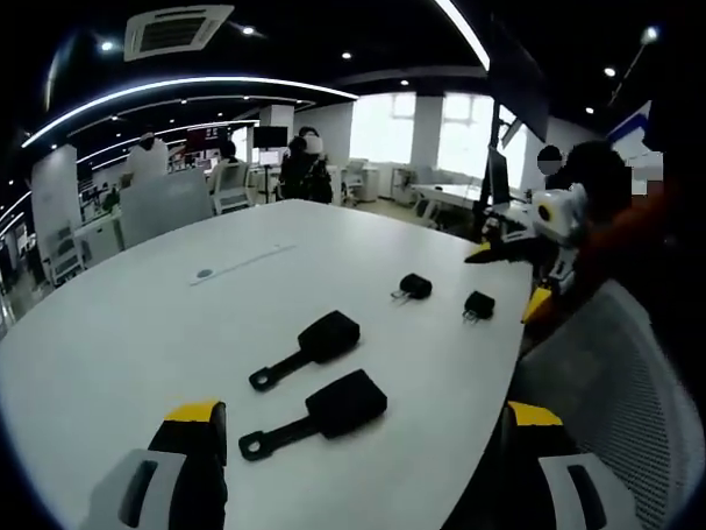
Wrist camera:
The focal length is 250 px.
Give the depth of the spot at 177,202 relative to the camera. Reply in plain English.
Somewhere near 0.883 m.
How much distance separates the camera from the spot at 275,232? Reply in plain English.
The camera is 0.699 m from the spot at 275,232.
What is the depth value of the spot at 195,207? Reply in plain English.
The spot at 195,207 sits about 0.957 m away.
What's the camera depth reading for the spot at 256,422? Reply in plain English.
It's roughly 0.198 m from the lens.
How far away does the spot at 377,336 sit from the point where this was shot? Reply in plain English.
About 0.327 m from the camera.
